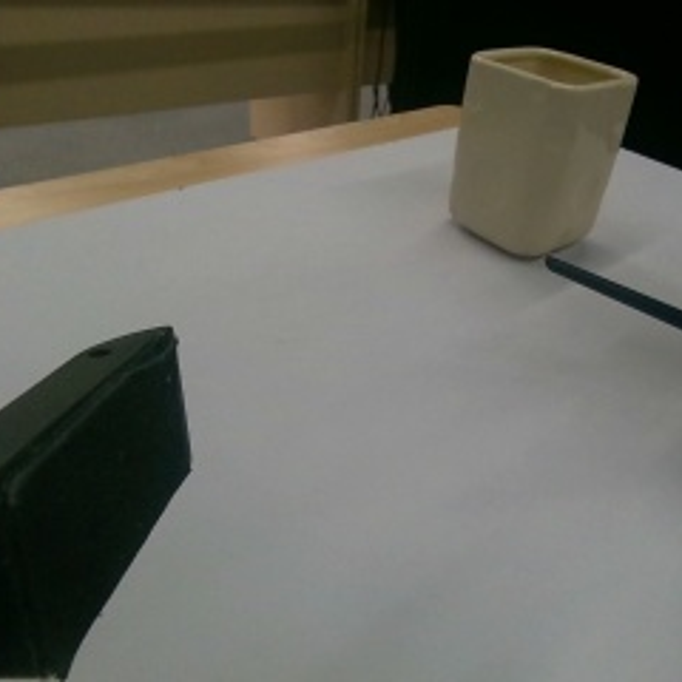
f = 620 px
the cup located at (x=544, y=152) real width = 9.7 centimeters
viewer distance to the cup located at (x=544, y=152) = 34.7 centimeters
